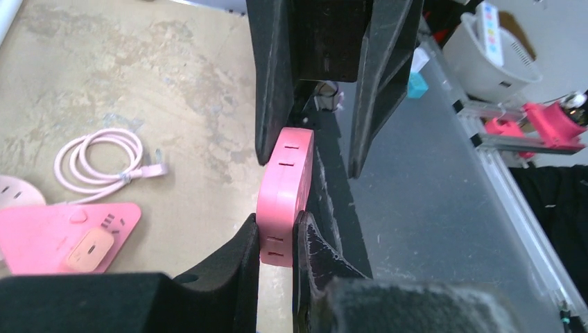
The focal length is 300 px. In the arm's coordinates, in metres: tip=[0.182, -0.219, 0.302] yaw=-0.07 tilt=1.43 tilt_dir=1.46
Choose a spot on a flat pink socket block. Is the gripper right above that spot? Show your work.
Flat pink socket block: at (284, 180)
Going straight down, the gripper lands at: (282, 217)
Offset right in the image: about -0.006 m
Offset up in the image: about 0.006 m
Image right, in the arm's axes = (cos(yaw), sin(yaw)) = (cos(-0.07), sin(-0.07)) = (0.998, -0.070)
Image up, in the arm's axes = (-sin(yaw), cos(yaw)) = (0.070, 0.998)
Move = offset right * image right + offset up * image up = -0.006 * (0.998, -0.070) + 0.006 * (0.070, 0.998) = (-0.006, 0.006) m
Target = tip + move = (0.182, -0.219) + (-0.006, 0.006) = (0.176, -0.213) m
Distance to move = sqrt((-0.006)^2 + 0.006^2) = 0.008 m
Lined up (within 0.02 m)? 0.008 < 0.02, so yes
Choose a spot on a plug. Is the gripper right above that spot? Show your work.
Plug: at (156, 168)
Going straight down, the gripper lands at: (282, 217)
Offset right in the image: about -0.120 m
Offset up in the image: about 0.163 m
Image right, in the arm's axes = (cos(yaw), sin(yaw)) = (cos(-0.07), sin(-0.07)) = (0.998, -0.070)
Image up, in the arm's axes = (-sin(yaw), cos(yaw)) = (0.070, 0.998)
Move = offset right * image right + offset up * image up = -0.120 * (0.998, -0.070) + 0.163 * (0.070, 0.998) = (-0.108, 0.171) m
Target = tip + move = (0.182, -0.219) + (-0.108, 0.171) = (0.074, -0.048) m
Distance to move = sqrt((-0.108)^2 + 0.171^2) = 0.202 m
Lined up (within 0.02 m)? 0.202 >= 0.02, so no
